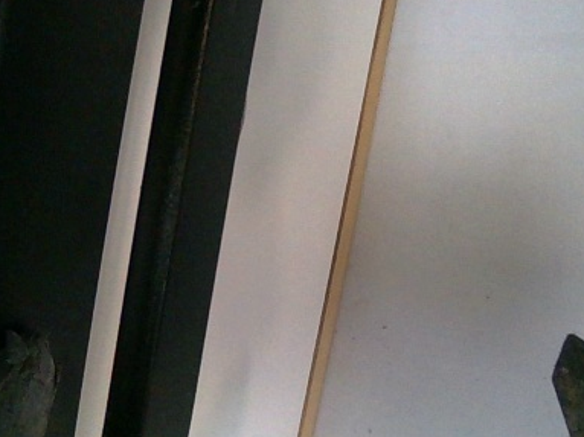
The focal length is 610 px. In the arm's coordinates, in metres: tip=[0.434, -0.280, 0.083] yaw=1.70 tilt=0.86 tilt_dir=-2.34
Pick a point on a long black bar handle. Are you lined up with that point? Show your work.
Long black bar handle: at (165, 218)
Spot straight below the gripper: (489, 333)
Offset right in the picture ≈ -0.004 m
Offset up in the picture ≈ 0.019 m
Picture right, in the arm's axes = (cos(yaw), sin(yaw)) = (cos(1.70), sin(1.70)) = (-0.129, 0.992)
Picture up, in the arm's axes = (-sin(yaw), cos(yaw)) = (-0.992, -0.129)
Move = offset right · picture right + offset up · picture up = -0.004 · (-0.129, 0.992) + 0.019 · (-0.992, -0.129) = (-0.018, -0.006) m
New position = tip + move = (0.434, -0.280) + (-0.018, -0.006) = (0.416, -0.286) m
Distance to move = √((-0.018)² + (-0.006)²) = 0.019 m
Lined up (within 0.02 m)? 0.019 < 0.02, so yes
